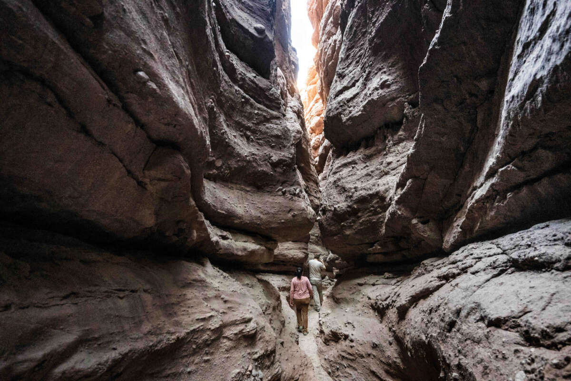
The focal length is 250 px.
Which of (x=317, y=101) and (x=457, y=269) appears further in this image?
(x=317, y=101)

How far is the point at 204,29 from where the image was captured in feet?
10.2

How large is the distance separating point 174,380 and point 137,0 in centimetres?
354

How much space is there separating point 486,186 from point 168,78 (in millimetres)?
3554

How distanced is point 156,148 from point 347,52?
7070 mm

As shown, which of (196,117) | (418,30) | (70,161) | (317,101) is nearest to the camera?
(70,161)

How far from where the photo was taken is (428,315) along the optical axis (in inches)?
122

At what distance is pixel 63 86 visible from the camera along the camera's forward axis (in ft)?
5.49

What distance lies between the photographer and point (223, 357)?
3213mm

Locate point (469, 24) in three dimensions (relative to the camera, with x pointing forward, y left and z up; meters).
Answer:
(2.77, -2.04, 1.84)

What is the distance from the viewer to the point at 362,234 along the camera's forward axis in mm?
5582

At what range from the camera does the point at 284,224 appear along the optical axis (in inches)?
216

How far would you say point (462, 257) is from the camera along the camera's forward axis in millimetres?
3186

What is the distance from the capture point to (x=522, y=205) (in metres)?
2.61

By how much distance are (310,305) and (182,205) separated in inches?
303

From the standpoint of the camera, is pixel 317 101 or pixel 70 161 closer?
pixel 70 161

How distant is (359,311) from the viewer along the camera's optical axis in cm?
521

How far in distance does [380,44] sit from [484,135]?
435 cm

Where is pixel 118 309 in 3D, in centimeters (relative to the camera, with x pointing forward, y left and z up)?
(241, 161, -114)

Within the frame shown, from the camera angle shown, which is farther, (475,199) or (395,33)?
(395,33)

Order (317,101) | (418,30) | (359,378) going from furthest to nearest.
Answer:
1. (317,101)
2. (418,30)
3. (359,378)

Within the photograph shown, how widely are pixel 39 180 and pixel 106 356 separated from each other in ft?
4.96

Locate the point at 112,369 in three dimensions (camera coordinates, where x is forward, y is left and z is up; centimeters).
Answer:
(210, 145, -150)
